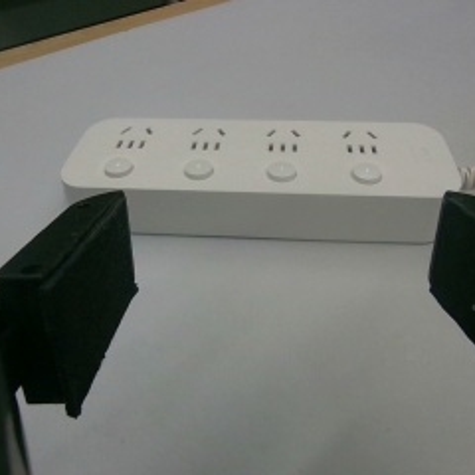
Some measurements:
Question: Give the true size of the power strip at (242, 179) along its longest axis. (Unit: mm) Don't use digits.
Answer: one hundred ninety-seven millimetres

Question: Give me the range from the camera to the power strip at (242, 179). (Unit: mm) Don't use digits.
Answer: two hundred twelve millimetres

